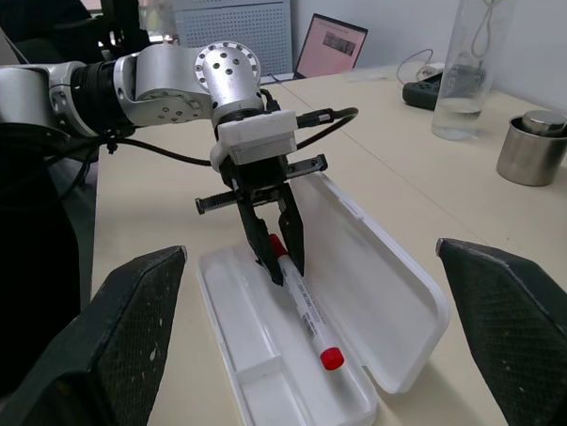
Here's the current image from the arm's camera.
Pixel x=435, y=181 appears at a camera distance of 498 mm.
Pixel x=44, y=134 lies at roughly 320 mm from the camera.
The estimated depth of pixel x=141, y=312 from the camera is 72 mm.
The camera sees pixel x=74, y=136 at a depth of 339 mm.
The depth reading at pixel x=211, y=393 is 261 mm.
